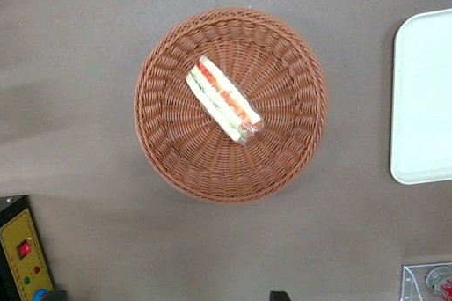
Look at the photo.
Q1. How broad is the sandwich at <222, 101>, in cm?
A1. 5.3

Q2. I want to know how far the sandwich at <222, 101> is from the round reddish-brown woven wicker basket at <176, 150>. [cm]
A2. 14.7

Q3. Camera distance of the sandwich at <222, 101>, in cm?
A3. 47.2

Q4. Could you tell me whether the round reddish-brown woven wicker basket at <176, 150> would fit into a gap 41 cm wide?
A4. Yes.

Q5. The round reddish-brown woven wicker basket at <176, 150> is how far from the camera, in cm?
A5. 58.7

